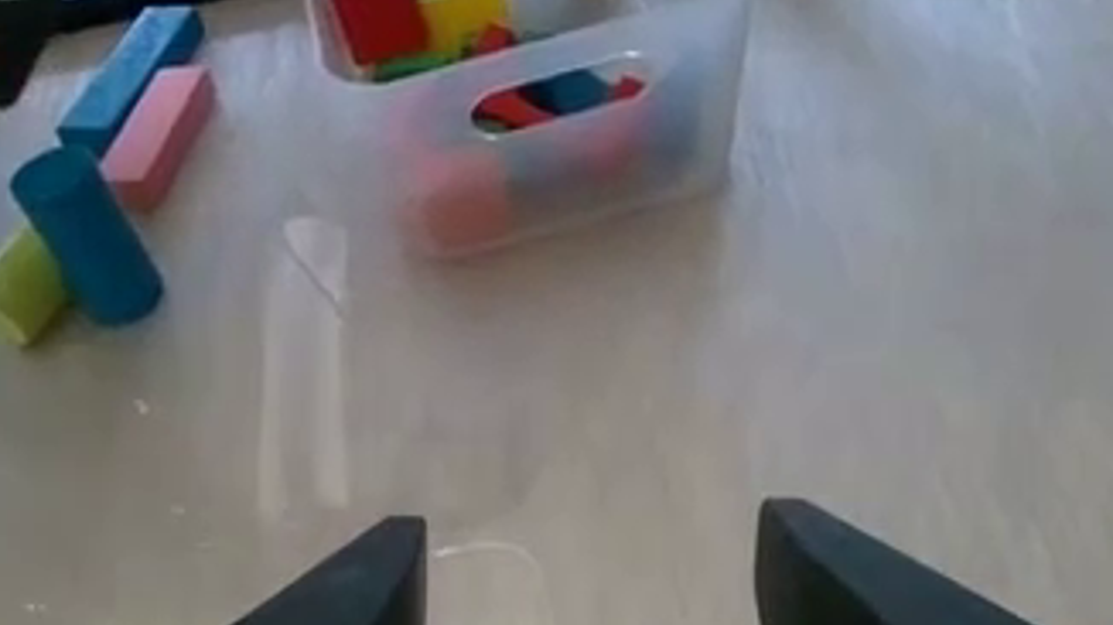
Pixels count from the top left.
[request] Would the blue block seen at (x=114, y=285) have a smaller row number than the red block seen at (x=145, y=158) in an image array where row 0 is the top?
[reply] no
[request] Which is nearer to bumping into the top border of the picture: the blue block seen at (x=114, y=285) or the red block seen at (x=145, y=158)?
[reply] the red block
